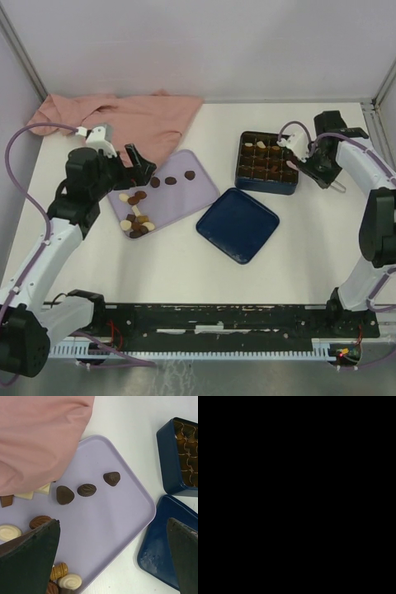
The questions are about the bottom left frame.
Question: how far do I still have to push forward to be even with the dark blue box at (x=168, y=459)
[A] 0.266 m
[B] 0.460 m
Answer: [A]

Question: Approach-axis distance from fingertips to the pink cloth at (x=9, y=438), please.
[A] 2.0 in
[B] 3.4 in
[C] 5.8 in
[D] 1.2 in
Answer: [C]

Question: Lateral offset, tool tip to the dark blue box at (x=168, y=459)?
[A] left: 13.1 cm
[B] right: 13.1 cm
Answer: [B]

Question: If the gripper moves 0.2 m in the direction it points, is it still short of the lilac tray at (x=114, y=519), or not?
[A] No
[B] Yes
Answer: [A]

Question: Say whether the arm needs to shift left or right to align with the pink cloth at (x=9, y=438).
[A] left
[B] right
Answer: [A]

